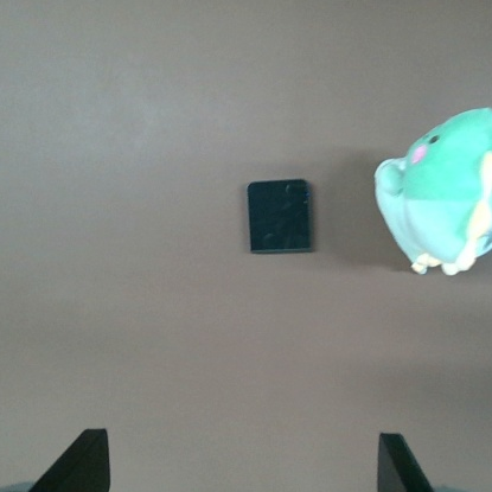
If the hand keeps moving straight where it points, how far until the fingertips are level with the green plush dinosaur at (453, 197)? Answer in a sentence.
The forward offset of the green plush dinosaur at (453, 197) from the gripper's fingertips along the approach axis is 210 mm.

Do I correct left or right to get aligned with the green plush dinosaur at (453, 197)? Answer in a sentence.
To reach the green plush dinosaur at (453, 197), the hand has to go right.

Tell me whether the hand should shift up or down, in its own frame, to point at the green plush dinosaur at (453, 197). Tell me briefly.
Move the gripper up.

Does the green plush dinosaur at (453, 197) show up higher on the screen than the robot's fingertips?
Yes.

